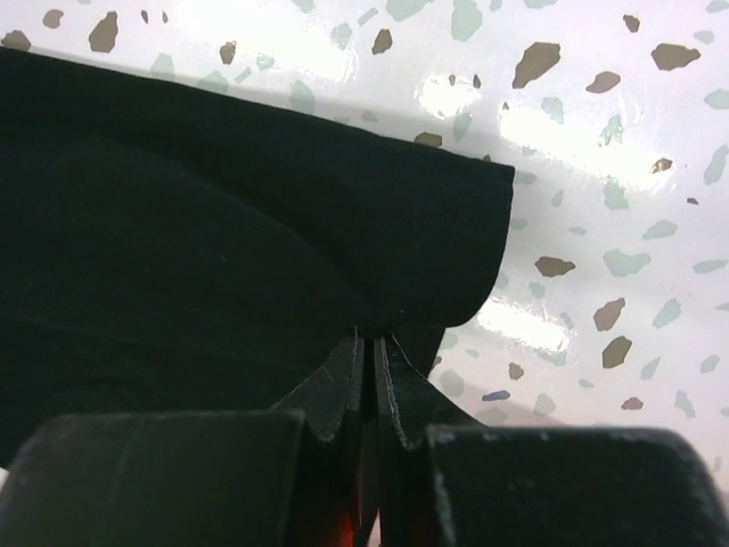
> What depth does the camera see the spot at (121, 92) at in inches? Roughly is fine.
The depth is 10 inches.
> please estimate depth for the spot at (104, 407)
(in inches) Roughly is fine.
About 12 inches from the camera.
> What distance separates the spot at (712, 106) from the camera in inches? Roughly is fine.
I'd estimate 8 inches.
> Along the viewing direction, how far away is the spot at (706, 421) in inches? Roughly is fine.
Approximately 10 inches.
